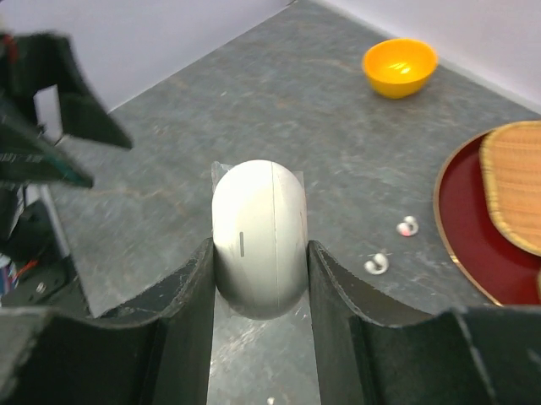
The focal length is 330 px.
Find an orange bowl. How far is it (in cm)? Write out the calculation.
Position in the image: (400, 67)
Opposite edges: (370, 81), (433, 50)
Apparent size = √((433 − 370)² + (81 − 50)²) = 70 px
True size ≈ 11.4 cm
Distance = focal length × true size / apparent size = 330 × 11.4 / 70 = 53.7 cm
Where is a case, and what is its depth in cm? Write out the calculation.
Position in the image: (258, 236)
Opposite edges: (256, 159), (264, 319)
Apparent size = √((264 − 256)² + (319 − 159)²) = 160 px
True size ≈ 6.5 cm
Distance = focal length × true size / apparent size = 330 × 6.5 / 160 = 13.4 cm
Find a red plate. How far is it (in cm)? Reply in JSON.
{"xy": [448, 221], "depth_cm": 42.4}
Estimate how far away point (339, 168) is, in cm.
51.1
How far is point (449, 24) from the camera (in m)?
0.567
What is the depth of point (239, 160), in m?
0.558
